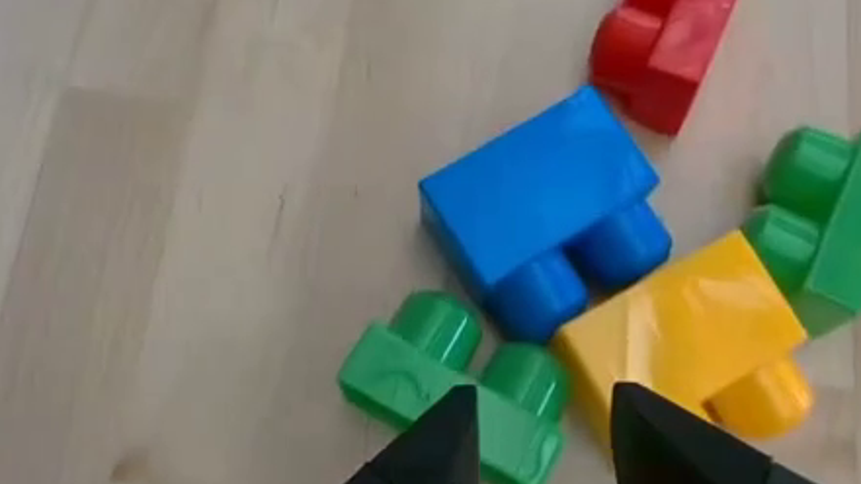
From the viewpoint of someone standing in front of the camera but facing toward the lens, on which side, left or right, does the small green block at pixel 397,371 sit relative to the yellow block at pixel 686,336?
right
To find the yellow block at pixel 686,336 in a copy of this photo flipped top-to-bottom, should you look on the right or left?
right
